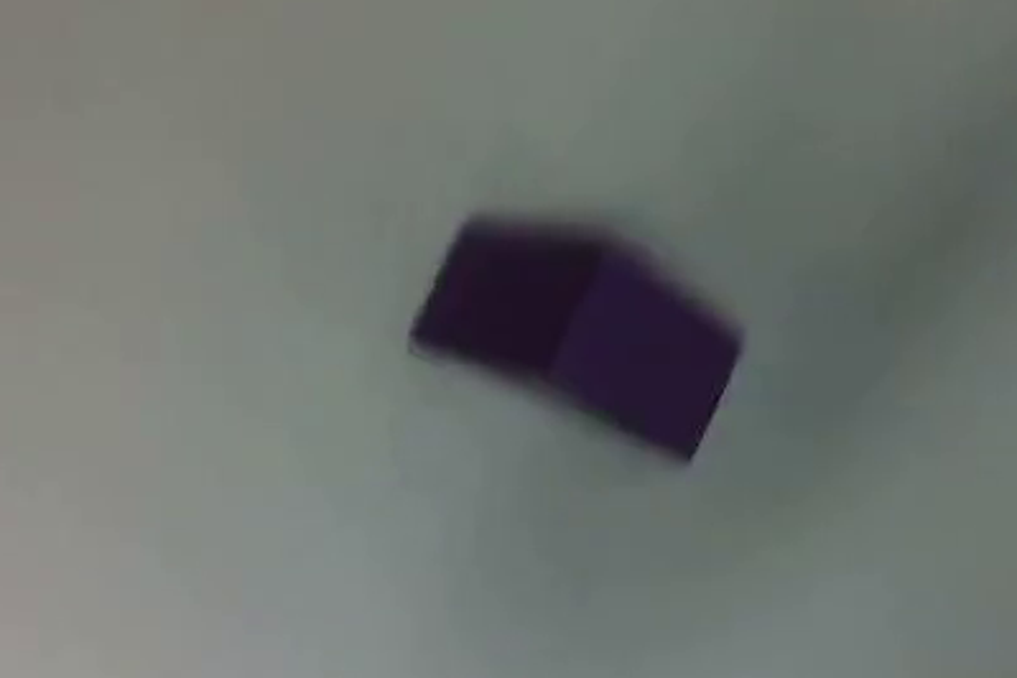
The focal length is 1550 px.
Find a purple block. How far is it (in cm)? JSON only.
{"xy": [551, 304], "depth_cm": 27.9}
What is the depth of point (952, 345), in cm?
30.3
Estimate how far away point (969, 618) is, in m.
0.292
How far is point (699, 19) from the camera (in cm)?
31.4
